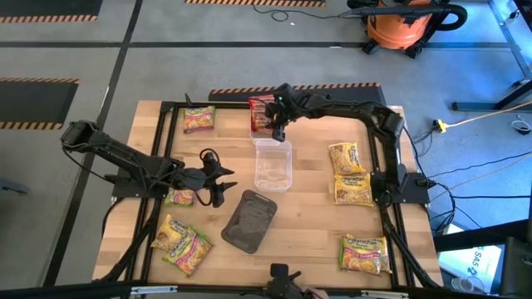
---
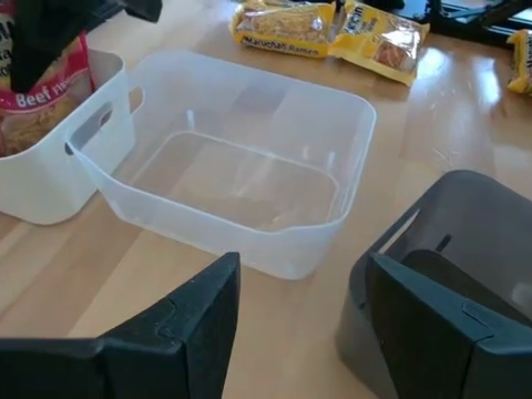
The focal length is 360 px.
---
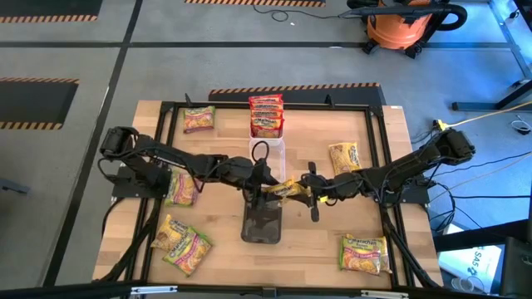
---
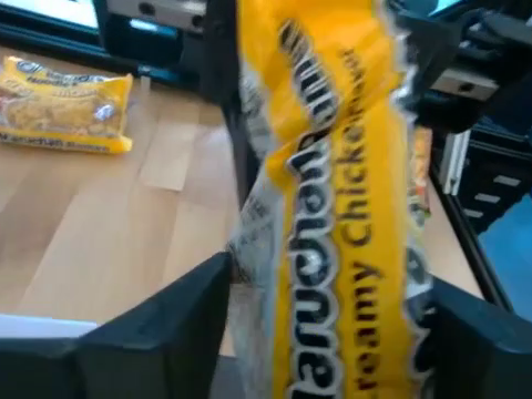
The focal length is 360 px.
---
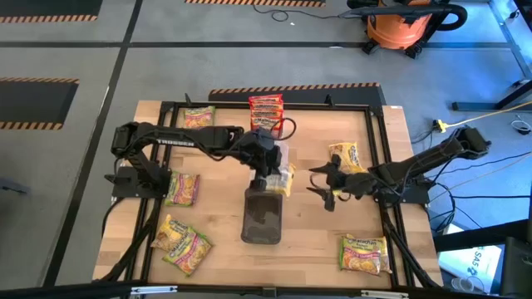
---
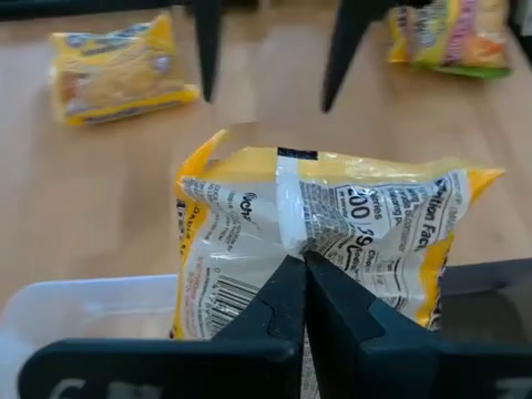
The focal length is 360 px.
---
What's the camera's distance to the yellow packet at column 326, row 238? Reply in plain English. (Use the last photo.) 11.2 centimeters or so.
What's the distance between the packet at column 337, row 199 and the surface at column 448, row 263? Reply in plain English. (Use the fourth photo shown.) Roughly 38.1 centimeters.
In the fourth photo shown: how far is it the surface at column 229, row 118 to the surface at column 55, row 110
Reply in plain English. Roughly 25.0 centimeters.
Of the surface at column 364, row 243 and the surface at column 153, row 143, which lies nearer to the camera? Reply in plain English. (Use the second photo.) It's the surface at column 364, row 243.
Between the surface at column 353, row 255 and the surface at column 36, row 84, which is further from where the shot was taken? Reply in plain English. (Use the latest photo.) It's the surface at column 36, row 84.
